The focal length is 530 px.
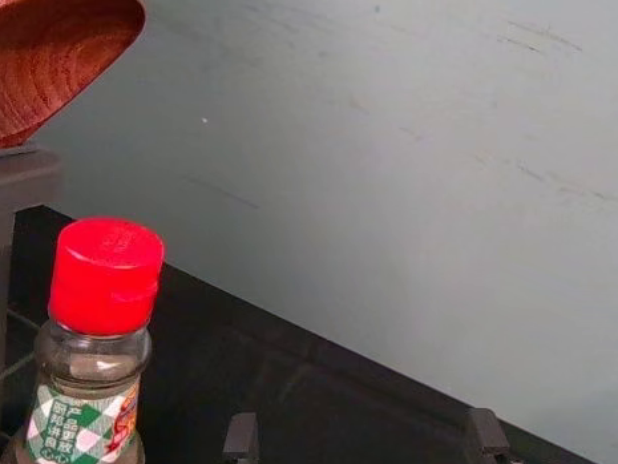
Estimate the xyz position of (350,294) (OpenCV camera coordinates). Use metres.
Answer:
(0.061, 0.092, 0.765)

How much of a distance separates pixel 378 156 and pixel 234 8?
260 millimetres

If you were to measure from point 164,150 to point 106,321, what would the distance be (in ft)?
2.137

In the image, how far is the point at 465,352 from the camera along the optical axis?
0.739 metres

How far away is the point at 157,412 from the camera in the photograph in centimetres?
31.2

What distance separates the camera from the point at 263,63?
67.9 cm

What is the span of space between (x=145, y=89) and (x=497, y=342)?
60.9 cm

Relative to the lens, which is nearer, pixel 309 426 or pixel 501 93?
pixel 309 426

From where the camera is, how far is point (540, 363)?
2.323 ft

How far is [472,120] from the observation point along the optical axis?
0.619m

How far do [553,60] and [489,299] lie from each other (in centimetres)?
31.1

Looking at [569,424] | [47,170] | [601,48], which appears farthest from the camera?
[569,424]

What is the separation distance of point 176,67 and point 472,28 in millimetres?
391

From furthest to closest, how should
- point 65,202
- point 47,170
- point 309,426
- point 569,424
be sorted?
1. point 65,202
2. point 569,424
3. point 309,426
4. point 47,170

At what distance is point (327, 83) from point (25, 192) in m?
0.532

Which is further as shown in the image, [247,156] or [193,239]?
[193,239]

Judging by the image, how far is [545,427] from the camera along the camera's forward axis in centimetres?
74.3

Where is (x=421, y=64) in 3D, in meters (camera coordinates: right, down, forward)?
(0.134, -0.198, 0.615)

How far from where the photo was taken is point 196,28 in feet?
2.266

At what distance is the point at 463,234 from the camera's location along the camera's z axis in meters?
0.674

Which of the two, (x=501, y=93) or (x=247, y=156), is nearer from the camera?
(x=501, y=93)

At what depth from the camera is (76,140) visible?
82.3cm

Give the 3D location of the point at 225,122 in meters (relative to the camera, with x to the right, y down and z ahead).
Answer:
(-0.115, -0.151, 0.729)
